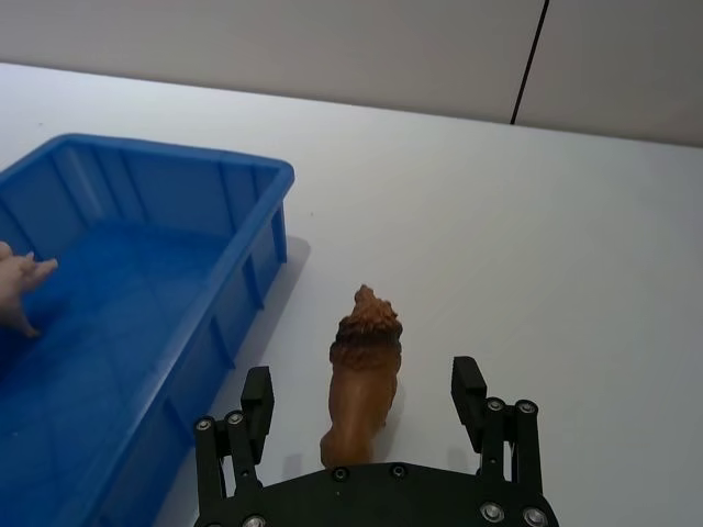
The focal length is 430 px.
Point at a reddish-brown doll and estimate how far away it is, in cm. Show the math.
Location: (363, 379)
Endpoints: (331, 375), (397, 381)
Size in the image = √((397 − 331)² + (381 − 375)²) = 66 px
True size ≈ 3.0 cm
Distance = focal length × true size / size in the image = 430 × 3.0 / 66 = 19.5 cm
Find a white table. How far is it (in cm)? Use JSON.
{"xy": [549, 220], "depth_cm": 36.7}
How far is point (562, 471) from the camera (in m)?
0.218
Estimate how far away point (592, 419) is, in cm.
23.8
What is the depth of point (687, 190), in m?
0.401
